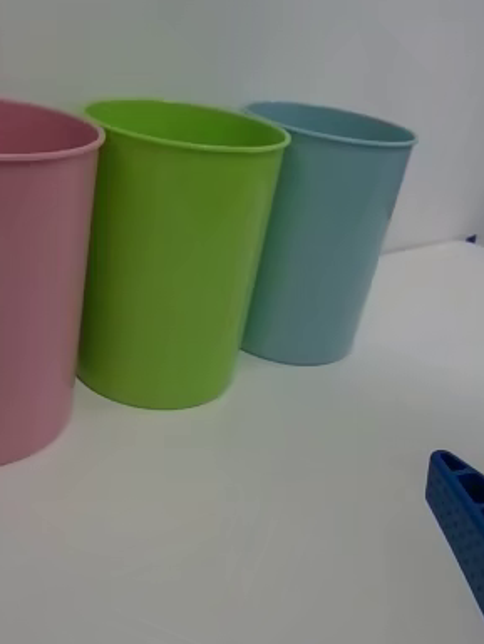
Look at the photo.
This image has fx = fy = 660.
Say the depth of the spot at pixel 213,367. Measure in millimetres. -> 547 millimetres
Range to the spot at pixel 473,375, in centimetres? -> 68.6 centimetres
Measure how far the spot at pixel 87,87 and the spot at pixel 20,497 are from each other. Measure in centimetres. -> 33.5 centimetres
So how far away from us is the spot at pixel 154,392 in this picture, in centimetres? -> 53.2 centimetres
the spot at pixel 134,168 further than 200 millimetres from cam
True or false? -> True
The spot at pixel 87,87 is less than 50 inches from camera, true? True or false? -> True
